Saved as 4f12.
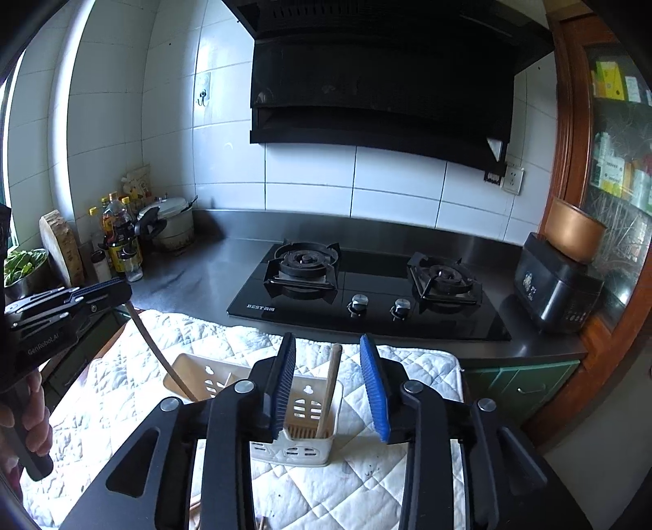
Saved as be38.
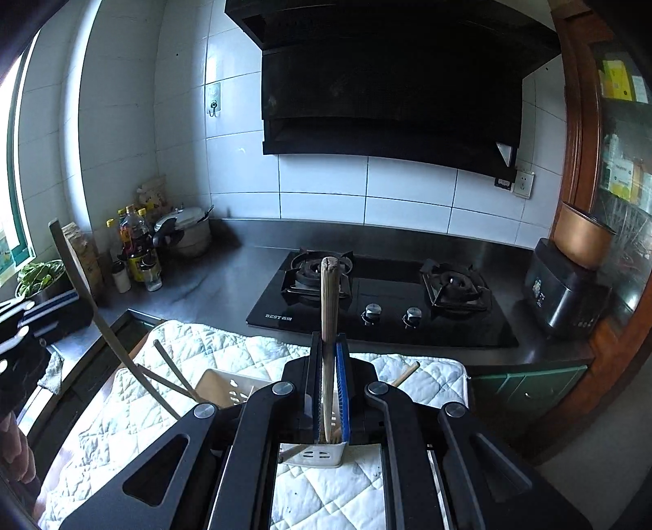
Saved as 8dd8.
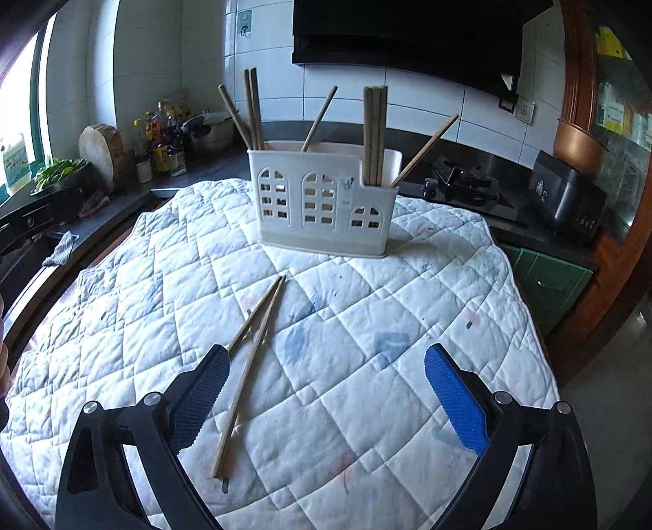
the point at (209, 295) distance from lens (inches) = 11
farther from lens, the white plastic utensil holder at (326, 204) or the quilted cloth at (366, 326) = white plastic utensil holder
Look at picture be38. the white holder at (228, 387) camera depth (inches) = 12
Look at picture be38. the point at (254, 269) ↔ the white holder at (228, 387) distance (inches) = 24
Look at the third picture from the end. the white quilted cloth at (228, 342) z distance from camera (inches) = 19
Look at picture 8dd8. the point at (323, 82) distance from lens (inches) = 32
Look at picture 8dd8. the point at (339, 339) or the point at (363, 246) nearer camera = point at (339, 339)
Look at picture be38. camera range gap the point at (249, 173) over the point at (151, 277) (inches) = 7
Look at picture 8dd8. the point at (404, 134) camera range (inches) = 34
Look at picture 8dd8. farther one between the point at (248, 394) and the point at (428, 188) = point at (428, 188)
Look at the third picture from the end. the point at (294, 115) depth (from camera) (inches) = 28
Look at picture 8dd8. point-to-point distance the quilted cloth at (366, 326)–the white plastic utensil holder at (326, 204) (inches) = 6
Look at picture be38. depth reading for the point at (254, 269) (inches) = 34
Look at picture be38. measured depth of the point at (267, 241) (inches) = 40
